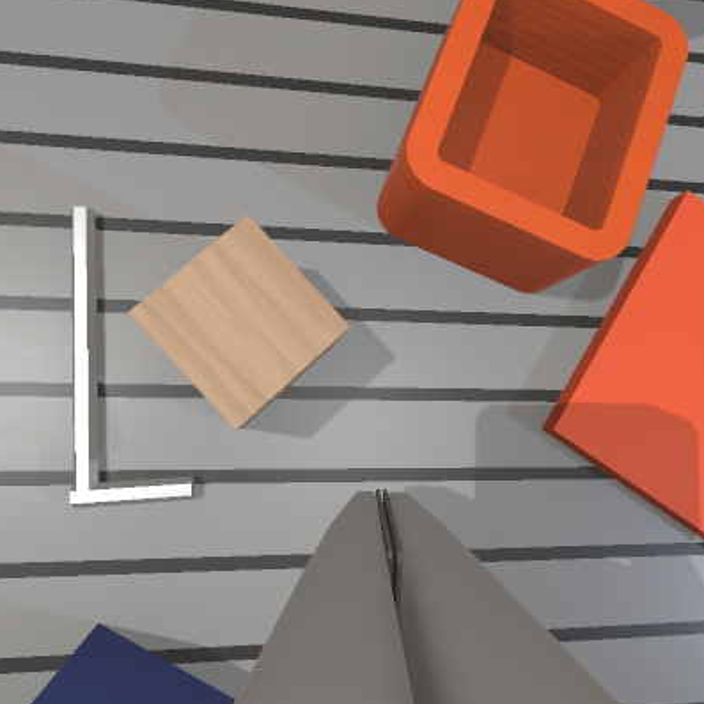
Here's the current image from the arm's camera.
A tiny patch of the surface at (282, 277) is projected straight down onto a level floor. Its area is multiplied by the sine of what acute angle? about 90°
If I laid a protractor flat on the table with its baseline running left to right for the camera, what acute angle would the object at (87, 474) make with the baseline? about 87°
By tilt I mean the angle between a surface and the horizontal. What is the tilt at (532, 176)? about 0°
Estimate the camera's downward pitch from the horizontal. about 77°
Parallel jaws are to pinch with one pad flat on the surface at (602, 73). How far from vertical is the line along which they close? about 90°
